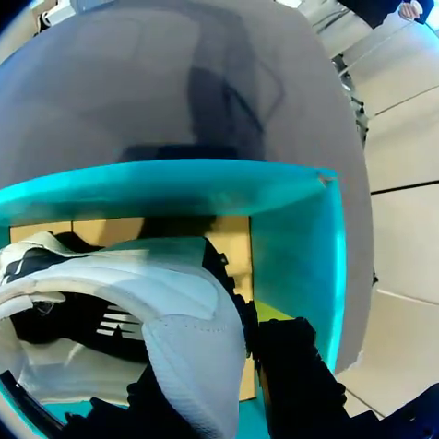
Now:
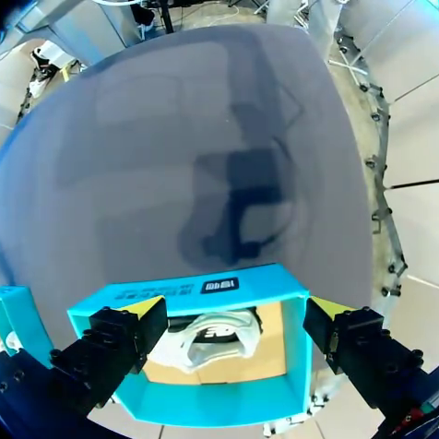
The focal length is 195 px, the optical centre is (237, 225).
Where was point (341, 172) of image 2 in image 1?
[333, 115]
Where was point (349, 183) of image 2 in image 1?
[342, 130]
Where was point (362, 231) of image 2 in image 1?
[361, 189]
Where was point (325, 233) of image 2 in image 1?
hidden
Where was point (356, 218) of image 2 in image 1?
[353, 169]
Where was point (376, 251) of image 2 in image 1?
hidden
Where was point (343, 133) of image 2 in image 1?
[334, 85]
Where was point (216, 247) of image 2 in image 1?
hidden
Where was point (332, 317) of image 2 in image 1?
on the gripper
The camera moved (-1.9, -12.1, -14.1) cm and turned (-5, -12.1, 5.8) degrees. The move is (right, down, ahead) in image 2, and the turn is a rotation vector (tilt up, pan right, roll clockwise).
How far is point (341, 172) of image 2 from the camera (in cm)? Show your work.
Same point in image 1: (333, 115)
Lens distortion: too large to triangulate
Depth ≈ 35.7 cm
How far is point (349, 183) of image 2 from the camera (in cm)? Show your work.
Same point in image 1: (342, 130)
Lens distortion: too large to triangulate
Depth ≈ 35.9 cm
